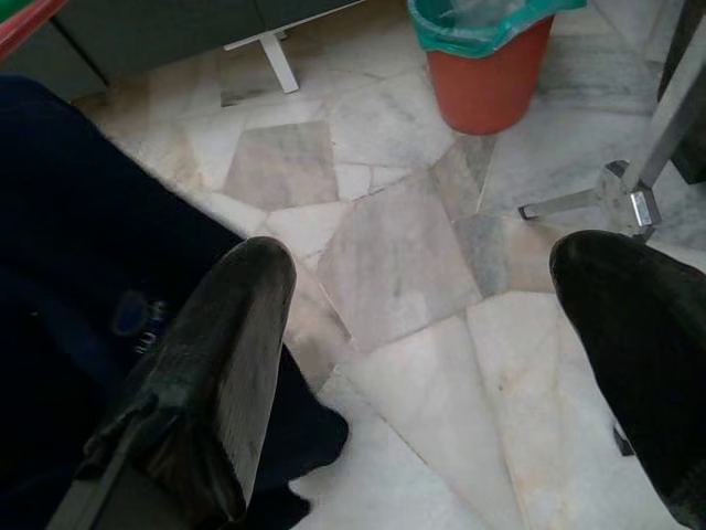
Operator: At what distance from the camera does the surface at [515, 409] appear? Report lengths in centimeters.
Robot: That's 68.8 cm.
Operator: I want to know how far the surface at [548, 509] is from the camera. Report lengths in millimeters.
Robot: The camera is 621 mm from the surface at [548, 509].
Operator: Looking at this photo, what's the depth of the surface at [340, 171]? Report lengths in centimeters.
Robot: Depth: 98.6 cm.
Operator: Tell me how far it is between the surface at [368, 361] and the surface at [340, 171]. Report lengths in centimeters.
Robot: Just about 43.2 cm.
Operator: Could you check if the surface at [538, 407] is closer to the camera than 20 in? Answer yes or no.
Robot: no
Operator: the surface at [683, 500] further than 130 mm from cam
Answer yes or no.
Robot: no
